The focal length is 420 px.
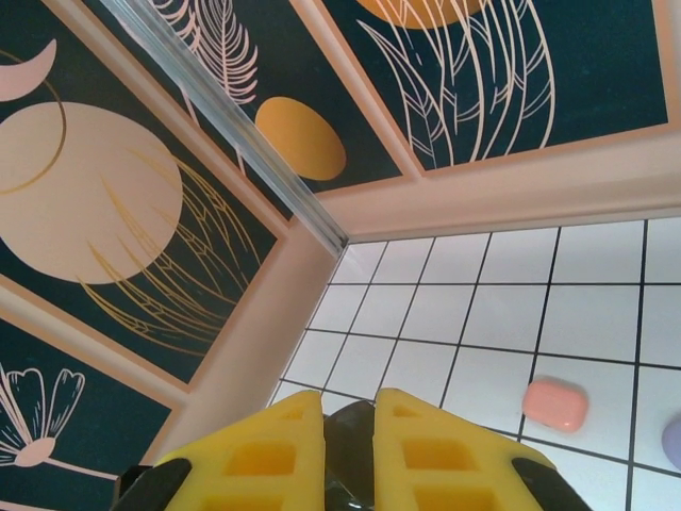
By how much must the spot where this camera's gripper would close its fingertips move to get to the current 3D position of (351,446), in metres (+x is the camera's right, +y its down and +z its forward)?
(0.000, 0.007, 0.000)

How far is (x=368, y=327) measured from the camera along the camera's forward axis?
0.681m

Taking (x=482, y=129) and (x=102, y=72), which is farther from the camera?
(x=102, y=72)

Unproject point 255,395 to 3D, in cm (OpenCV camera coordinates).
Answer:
(-14.9, 23.9, 74.0)

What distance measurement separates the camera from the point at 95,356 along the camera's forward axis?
580 millimetres

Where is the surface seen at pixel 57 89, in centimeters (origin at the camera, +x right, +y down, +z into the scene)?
(-37.8, -22.8, 55.8)

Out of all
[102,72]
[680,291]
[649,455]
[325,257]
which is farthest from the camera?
[325,257]

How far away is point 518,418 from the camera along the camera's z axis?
1.510 feet

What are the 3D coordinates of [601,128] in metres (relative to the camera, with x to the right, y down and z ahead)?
(0.307, -0.155, 0.489)

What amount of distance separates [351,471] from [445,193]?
637mm

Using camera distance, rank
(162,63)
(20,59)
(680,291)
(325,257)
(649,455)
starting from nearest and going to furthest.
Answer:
(649,455) → (680,291) → (20,59) → (162,63) → (325,257)

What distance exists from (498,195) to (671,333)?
0.293 meters

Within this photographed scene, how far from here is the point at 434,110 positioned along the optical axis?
1.855 feet

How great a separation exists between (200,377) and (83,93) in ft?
1.504

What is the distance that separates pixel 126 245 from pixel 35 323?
0.152 meters

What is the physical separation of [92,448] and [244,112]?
1.857ft

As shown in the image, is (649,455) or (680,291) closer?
(649,455)

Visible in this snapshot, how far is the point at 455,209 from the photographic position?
0.704 metres

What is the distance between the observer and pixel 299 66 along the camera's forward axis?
59.9cm

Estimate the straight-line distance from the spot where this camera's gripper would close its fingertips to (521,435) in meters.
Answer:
0.432

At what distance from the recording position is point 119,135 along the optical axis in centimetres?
61.4

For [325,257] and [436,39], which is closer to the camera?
[436,39]

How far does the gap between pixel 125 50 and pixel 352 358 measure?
578mm

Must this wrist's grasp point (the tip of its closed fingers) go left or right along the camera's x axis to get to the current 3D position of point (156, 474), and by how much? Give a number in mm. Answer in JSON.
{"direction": "left", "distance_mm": 28}

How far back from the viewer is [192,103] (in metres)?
0.696

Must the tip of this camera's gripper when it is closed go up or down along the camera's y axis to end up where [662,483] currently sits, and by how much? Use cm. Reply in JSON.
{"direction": "down", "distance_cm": 15.9}

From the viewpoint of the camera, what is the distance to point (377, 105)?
60.0 cm
